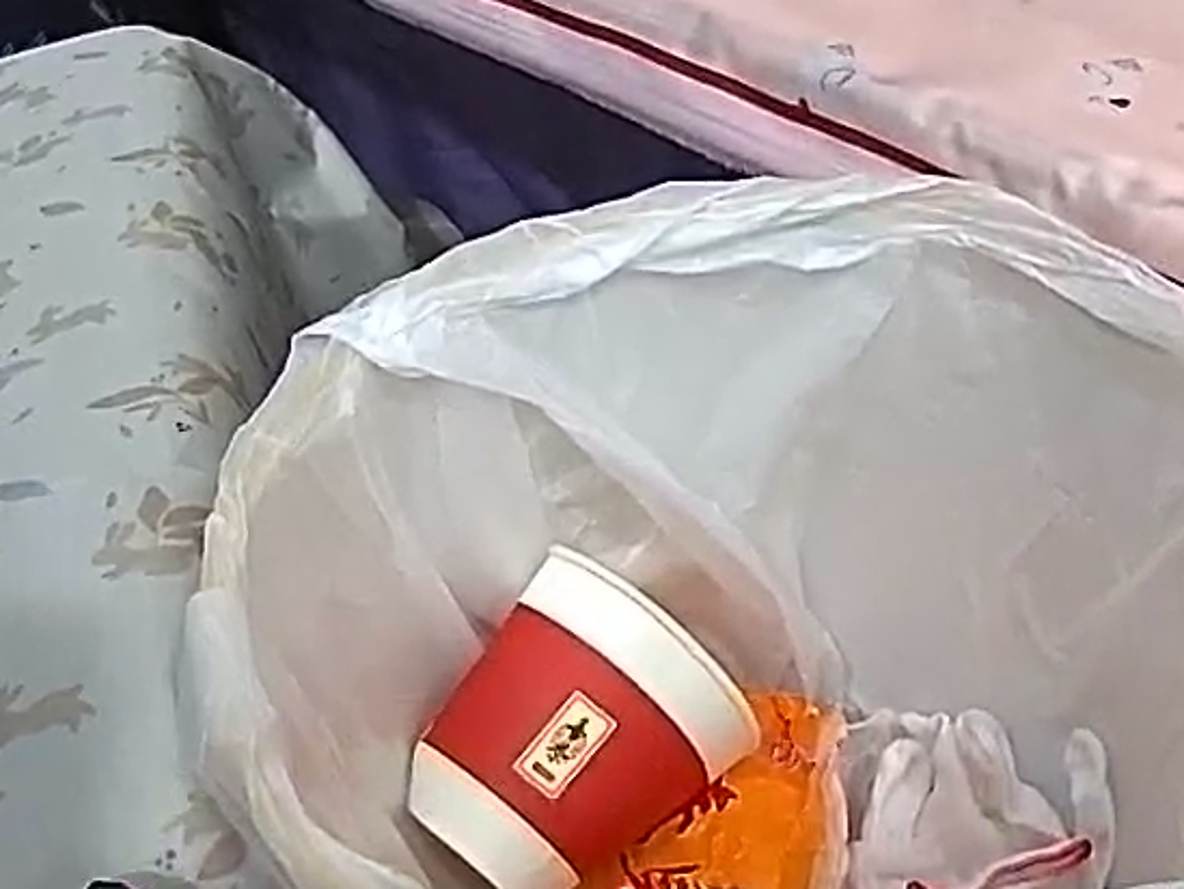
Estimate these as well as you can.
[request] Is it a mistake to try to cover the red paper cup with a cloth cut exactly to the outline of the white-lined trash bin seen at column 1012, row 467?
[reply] no
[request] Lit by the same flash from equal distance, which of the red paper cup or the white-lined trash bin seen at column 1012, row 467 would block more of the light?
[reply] the white-lined trash bin
